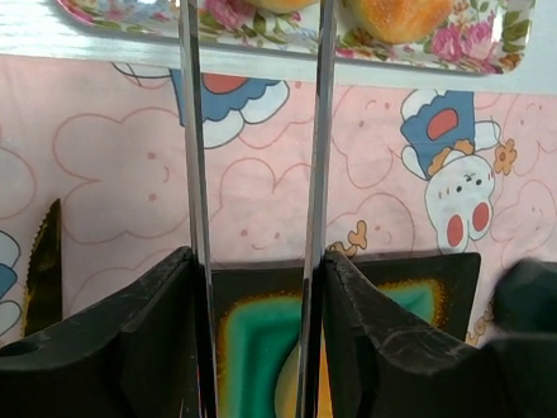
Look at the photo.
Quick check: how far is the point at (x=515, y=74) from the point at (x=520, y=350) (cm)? Roughly 36.6cm
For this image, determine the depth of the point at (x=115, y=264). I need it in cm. Roughly 24.9cm
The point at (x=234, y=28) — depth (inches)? Roughly 9.7in
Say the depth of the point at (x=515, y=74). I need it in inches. Roughly 13.9in
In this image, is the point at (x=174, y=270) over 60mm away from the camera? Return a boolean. True
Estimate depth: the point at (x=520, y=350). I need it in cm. Roughly 3.7cm
